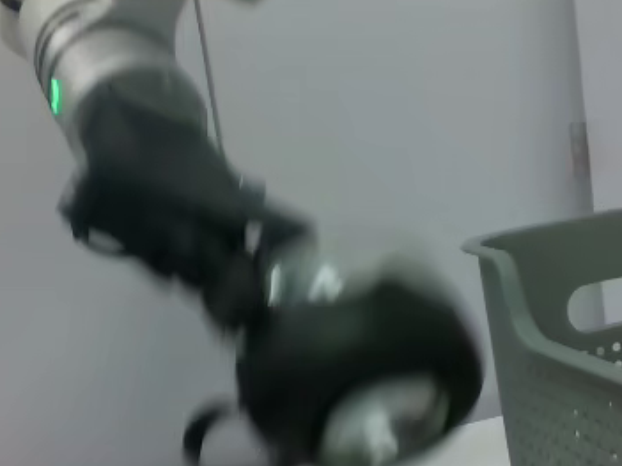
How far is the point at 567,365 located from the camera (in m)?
0.446

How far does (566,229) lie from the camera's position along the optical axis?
579mm

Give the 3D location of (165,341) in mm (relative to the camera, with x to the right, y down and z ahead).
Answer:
(-114, 85, 835)

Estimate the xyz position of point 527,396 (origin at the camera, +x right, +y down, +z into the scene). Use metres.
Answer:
(0.102, 0.077, 0.506)

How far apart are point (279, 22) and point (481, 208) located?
0.226 m

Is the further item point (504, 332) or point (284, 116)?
point (284, 116)

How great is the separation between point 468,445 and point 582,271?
293 millimetres

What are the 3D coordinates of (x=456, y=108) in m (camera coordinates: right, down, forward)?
(0.118, -0.100, 0.879)

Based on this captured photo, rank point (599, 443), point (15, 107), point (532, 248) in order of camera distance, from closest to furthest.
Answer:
point (599, 443), point (532, 248), point (15, 107)

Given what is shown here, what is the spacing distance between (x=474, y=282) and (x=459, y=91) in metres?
0.159

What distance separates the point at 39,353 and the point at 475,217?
368mm

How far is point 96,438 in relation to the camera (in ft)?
2.699

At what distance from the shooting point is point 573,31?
884 millimetres

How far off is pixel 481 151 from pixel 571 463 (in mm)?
448

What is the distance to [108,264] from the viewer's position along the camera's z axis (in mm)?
814

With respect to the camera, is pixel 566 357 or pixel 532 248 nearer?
pixel 566 357

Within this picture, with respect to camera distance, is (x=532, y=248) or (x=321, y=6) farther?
(x=321, y=6)

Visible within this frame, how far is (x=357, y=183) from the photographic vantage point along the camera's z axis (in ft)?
2.842

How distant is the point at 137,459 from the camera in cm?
83.4

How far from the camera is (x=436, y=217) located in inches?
34.91

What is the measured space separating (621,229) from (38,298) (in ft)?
1.417

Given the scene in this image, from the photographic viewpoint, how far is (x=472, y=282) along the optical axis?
2.956ft

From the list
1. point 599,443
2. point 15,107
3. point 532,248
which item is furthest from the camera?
point 15,107
